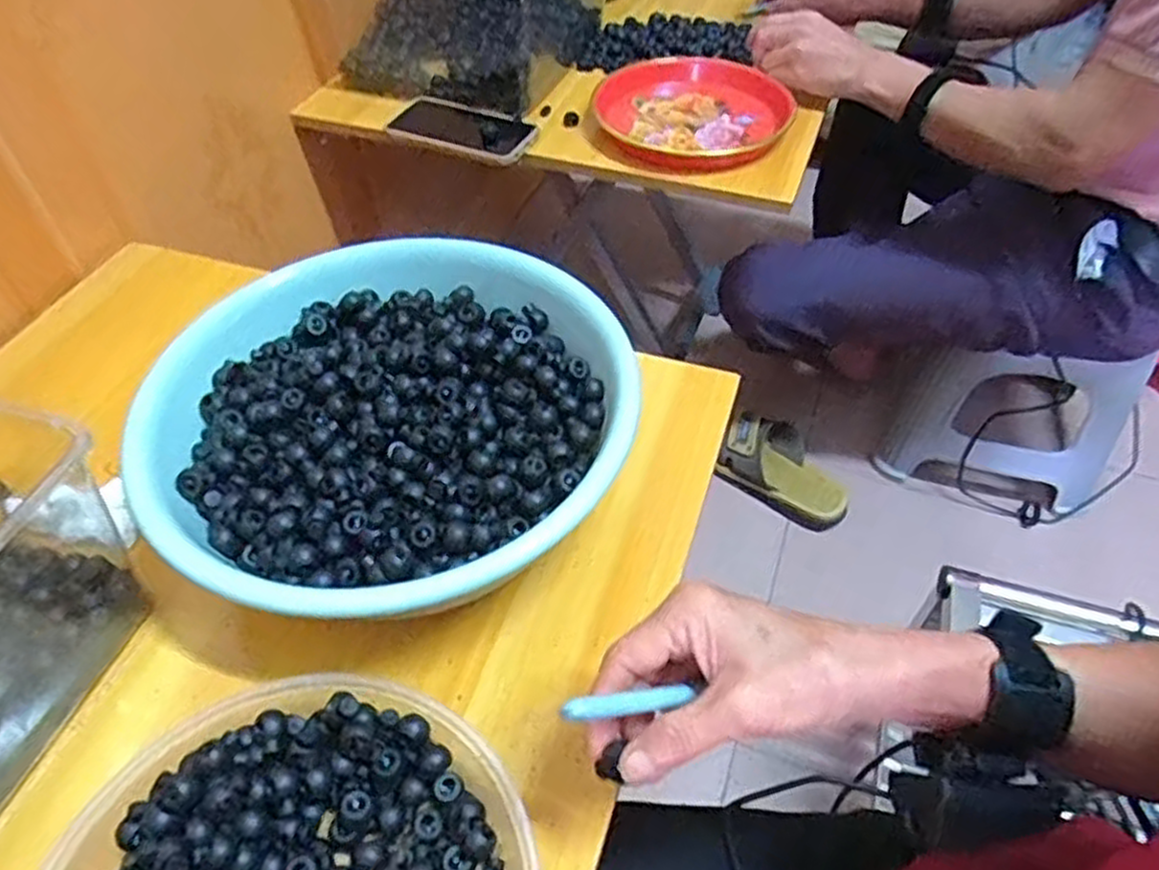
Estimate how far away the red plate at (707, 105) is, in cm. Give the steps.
Opposite edges: (600, 85), (783, 134)
Actual span: about 21.1 cm
Span in the image = sqrt((783 - 600)^2 + (134 - 85)^2) = 189 px
Focal length: about 760 px
Distance from the camera = focal length * actual span / span in the image = 760 * 21.1 / 189 = 84.8 cm
